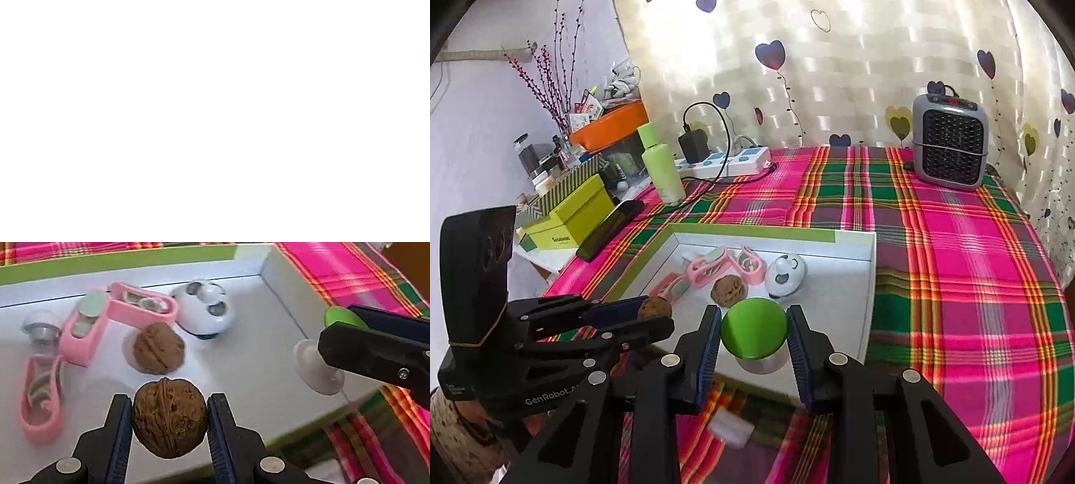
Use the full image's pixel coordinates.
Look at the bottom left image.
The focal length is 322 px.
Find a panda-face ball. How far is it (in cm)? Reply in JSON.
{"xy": [203, 310], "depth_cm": 21.1}
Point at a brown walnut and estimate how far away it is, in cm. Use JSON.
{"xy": [169, 425], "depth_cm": 10.8}
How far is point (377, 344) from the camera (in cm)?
10.4
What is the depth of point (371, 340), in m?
0.106
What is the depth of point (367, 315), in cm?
14.1
